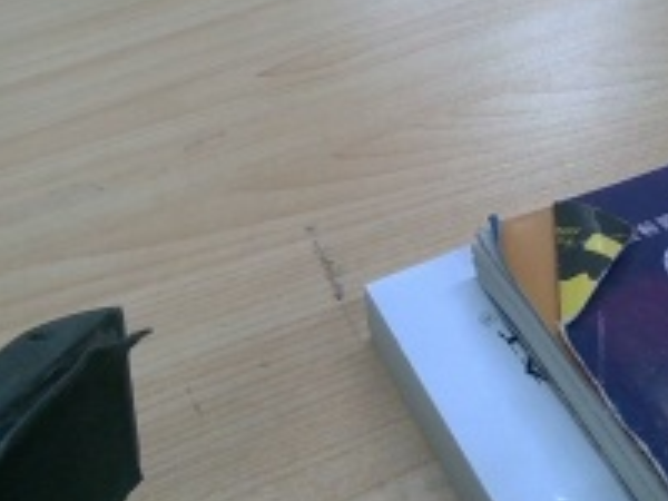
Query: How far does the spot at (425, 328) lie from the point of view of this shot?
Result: approximately 6.1 inches
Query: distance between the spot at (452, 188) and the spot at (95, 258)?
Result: approximately 4.1 inches
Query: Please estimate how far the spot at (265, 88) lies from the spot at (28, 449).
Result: approximately 8.0 inches
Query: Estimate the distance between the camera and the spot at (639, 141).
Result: approximately 8.4 inches
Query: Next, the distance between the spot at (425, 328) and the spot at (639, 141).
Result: approximately 4.1 inches
